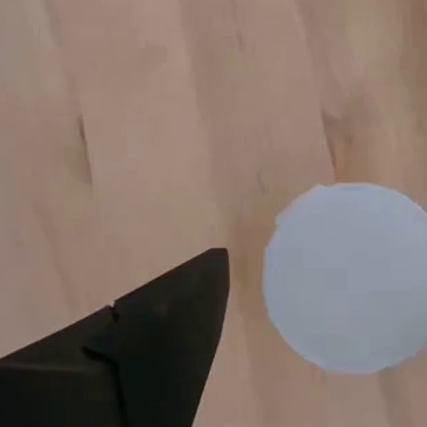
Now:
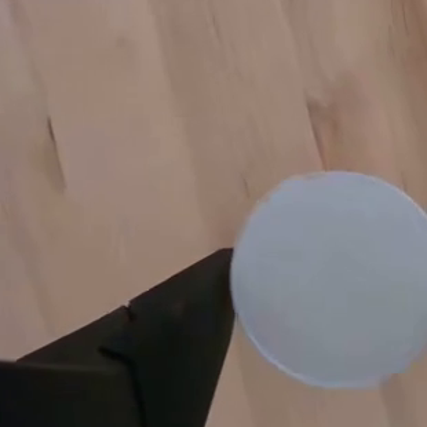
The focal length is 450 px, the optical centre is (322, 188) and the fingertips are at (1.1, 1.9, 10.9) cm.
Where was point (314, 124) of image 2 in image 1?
[329, 136]
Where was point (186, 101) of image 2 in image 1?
[209, 109]
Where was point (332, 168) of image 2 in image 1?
[344, 177]
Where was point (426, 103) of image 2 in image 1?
out of view
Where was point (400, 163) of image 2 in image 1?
[406, 173]
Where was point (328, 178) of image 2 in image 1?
[351, 188]
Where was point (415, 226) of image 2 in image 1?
[422, 233]
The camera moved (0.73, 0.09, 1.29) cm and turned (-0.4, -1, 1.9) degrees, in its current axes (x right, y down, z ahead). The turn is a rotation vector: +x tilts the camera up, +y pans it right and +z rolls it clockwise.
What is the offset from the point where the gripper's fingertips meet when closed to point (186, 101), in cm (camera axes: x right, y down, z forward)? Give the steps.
Same point in image 1: (209, 109)
Lens distortion: small
Without the rotation = (209, 109) rotated by (0.4, 1, -1.9) degrees = (215, 110)
Shift in x = 215 − 186 = 29 px
Pixels from centre = 215 − 322 = -107 px
Depth = (focal length × move right − pixels from centre × move ahead) / shift = (450 × 0.73 − (-107) × 1.29) / 29 = (328.5 − (-138.03)) / 29 = 466.53 / 29 = 16.1 cm
Right of the camera = (x − centre x) × depth / focal length = (186 − 322) × 16.1 / 450 = -4.9 cm
Down from the camera = (y − centre y) × depth / focal length = (101 − 188) × 16.1 / 450 = -3.1 cm
From the fingertips = (right, down, depth) − fingertips = (-4.9, -3.1, 16.1) − (1.1, 1.9, 10.9) = (-6.0, -5.0, 5.2) cm
Would the fingertips close on that exact spot? no
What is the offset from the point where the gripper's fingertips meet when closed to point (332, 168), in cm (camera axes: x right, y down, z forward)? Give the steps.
Same point in image 1: (344, 177)
Lens distortion: small
Without the rotation = (344, 177) rotated by (0.4, 1, -1.9) degrees = (351, 173)
Shift in x = 351 − 332 = 19 px
Pixels from centre = 351 − 322 = 29 px
Depth = (focal length × move right − pixels from centre × move ahead) / shift = (450 × 0.73 − 29 × 1.29) / 19 = (328.5 − 37.41) / 19 = 291.09 / 19 = 15.3 cm
Right of the camera = (x − centre x) × depth / focal length = (332 − 322) × 15.3 / 450 = 0.3 cm
Down from the camera = (y − centre y) × depth / focal length = (168 − 188) × 15.3 / 450 = -0.7 cm
From the fingertips = (right, down, depth) − fingertips = (0.3, -0.7, 15.3) − (1.1, 1.9, 10.9) = (-0.8, -2.6, 4.4) cm
Would the fingertips close on that exact spot? no
